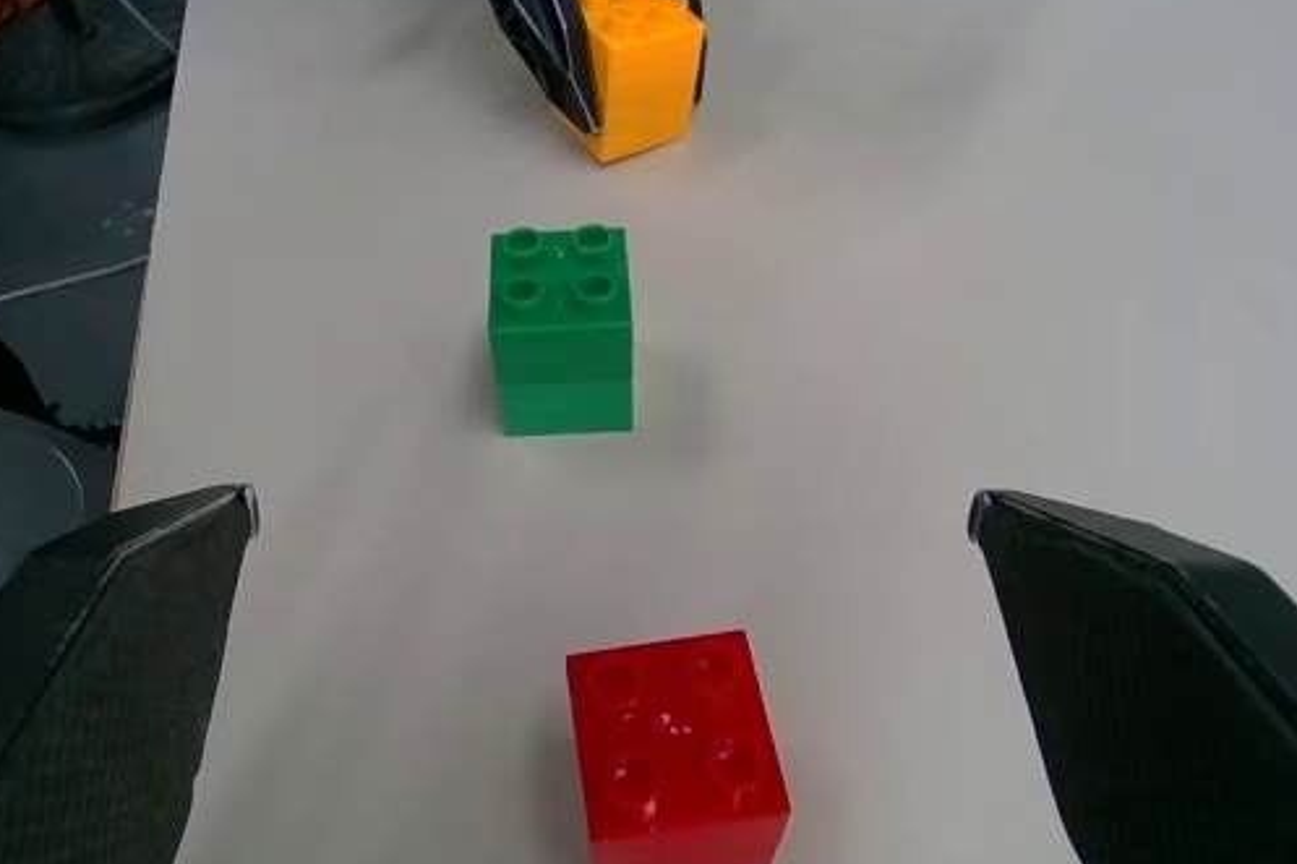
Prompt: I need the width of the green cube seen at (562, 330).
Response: Probably around 3.0 cm.

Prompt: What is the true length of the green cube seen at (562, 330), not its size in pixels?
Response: Around 4.6 cm long.

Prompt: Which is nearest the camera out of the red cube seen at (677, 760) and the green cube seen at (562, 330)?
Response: The red cube is nearer.

